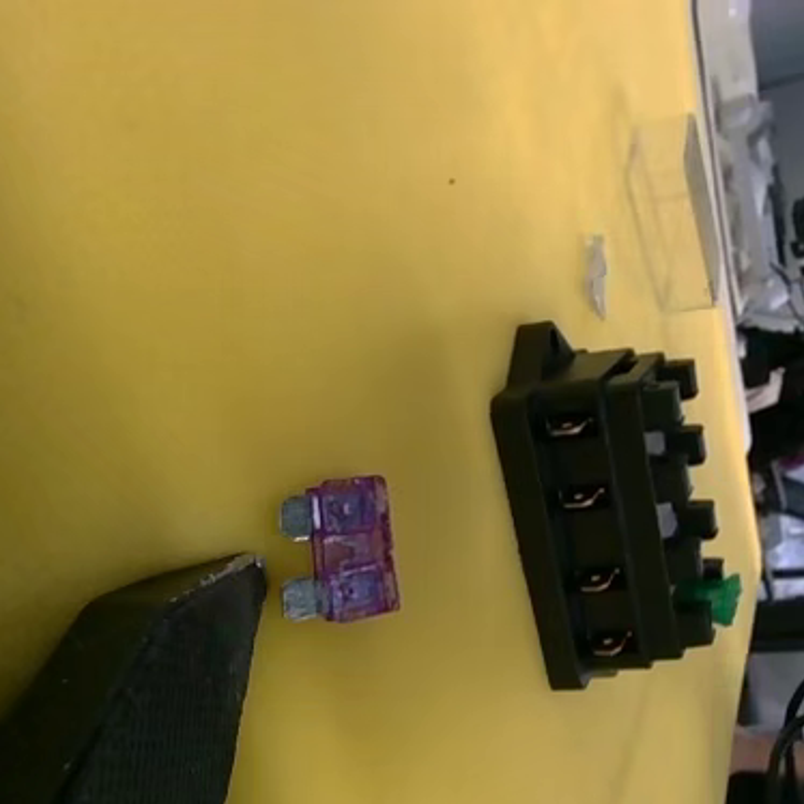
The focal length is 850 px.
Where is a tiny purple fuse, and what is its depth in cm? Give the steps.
Location: (340, 517)
Edges: (328, 480), (342, 619)
Apparent size = √((342 − 328)² + (619 − 480)²) = 140 px
True size ≈ 1.7 cm
Distance from the camera = focal length × true size / apparent size = 850 × 1.7 / 140 = 10.3 cm
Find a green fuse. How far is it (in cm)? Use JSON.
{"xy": [719, 592], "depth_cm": 17.8}
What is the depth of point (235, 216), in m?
0.101
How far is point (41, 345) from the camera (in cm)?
7.6
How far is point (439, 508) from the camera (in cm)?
14.2
